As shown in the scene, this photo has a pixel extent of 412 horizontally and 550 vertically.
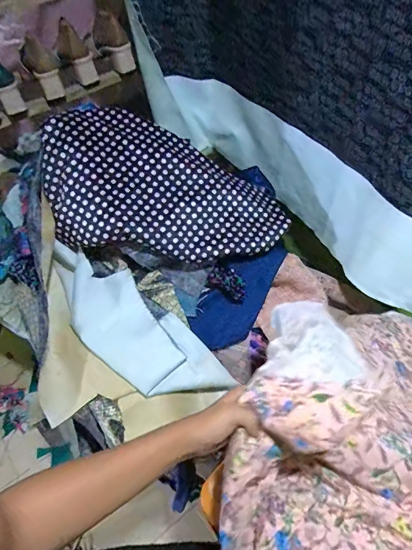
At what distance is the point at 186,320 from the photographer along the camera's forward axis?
31.78 inches

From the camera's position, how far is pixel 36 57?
33.15 inches

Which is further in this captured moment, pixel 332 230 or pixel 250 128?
pixel 250 128

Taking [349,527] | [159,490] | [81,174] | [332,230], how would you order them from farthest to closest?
[159,490], [332,230], [81,174], [349,527]

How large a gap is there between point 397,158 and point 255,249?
30.8 cm

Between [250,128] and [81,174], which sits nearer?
[81,174]

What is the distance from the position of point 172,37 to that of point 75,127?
36.4cm

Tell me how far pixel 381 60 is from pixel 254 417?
1.946 ft

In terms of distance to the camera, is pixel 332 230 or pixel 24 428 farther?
pixel 24 428

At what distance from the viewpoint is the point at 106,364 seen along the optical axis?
0.743 metres

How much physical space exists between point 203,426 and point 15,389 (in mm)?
1250

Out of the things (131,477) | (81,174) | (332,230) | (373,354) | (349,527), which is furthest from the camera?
(332,230)

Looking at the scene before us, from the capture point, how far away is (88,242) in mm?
763

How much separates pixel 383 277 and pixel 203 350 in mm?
408

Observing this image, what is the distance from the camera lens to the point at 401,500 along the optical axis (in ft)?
1.517

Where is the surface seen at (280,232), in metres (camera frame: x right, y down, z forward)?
(0.164, -0.094, 0.845)

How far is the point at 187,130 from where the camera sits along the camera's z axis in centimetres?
112.0

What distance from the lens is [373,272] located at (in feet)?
2.726

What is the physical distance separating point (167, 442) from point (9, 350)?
134.8 centimetres

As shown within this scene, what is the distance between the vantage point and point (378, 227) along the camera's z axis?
80.5 centimetres

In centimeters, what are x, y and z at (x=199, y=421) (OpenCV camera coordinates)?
(-0.7, 16.3, 42.9)

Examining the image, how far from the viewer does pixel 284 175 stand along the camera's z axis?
3.371ft

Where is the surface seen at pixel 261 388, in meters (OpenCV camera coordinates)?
(0.062, 0.125, 0.426)
